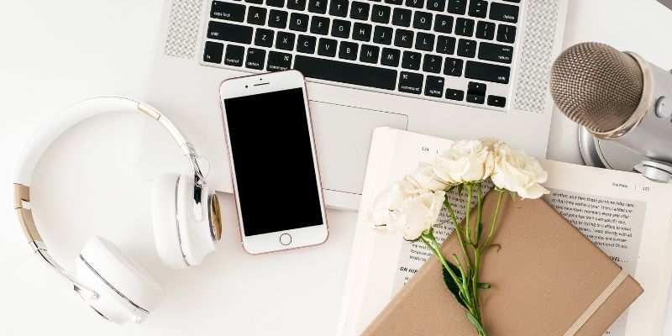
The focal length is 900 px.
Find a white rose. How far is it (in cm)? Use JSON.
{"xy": [465, 162], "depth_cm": 70.9}
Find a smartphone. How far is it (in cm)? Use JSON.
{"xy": [273, 161], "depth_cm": 82.5}
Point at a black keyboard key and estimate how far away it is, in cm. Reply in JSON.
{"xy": [346, 72], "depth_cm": 81.0}
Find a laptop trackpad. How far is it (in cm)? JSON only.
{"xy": [347, 142], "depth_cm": 81.6}
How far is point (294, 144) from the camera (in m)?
0.823
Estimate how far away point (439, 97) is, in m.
0.809
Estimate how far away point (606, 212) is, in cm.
80.2
